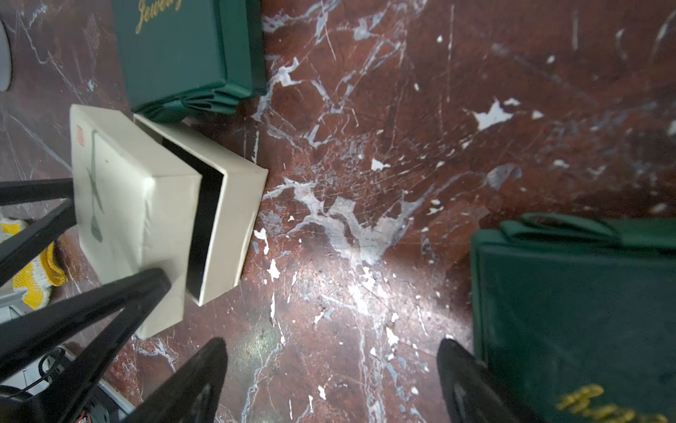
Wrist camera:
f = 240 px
Query: Within 5 cm, is the end effector aimed at the lid @ (135,205)?
Result: No
Query: How much reach is still needed along the approach axis to get level with the lid @ (135,205) (centimeters)? A rough figure will do. Leave out the unit.
Result: 3
